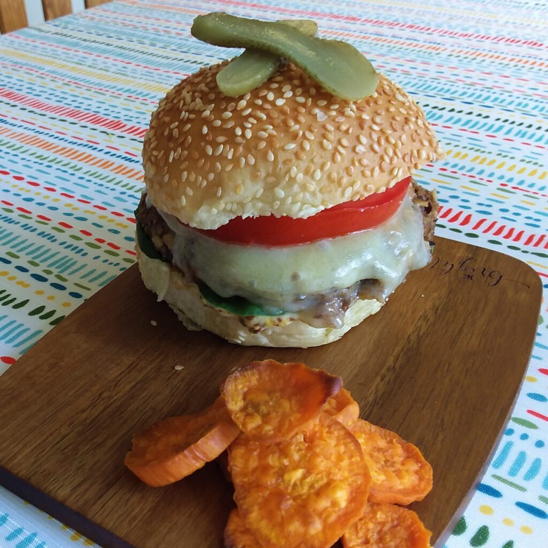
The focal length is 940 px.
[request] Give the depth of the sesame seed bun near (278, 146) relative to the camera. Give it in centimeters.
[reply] 32.7cm
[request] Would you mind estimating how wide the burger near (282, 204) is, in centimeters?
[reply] 10.7cm
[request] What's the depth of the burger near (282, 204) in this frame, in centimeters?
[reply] 32.7cm
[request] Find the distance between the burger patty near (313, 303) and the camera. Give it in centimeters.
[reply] 34.7cm
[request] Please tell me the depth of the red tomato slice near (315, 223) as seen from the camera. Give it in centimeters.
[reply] 34.2cm
